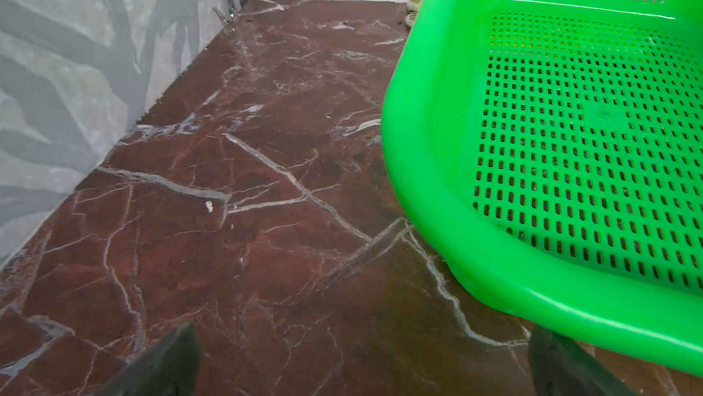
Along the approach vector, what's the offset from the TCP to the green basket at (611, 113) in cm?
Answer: 16.7
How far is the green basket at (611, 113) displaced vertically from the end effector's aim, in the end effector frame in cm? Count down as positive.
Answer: -0.2
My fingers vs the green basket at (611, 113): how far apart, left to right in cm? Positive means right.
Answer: 18.4
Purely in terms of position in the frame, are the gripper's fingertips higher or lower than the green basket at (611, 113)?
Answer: lower
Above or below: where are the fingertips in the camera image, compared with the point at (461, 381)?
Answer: above
